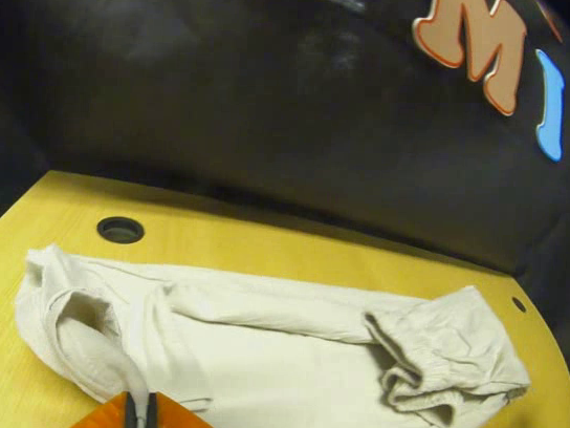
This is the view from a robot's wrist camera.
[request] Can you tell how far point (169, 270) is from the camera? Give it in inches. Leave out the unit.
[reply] 12.2
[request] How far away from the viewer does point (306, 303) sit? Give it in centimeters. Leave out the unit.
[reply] 32.1
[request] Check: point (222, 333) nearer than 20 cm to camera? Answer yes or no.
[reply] No.
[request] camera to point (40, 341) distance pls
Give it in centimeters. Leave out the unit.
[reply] 12.6
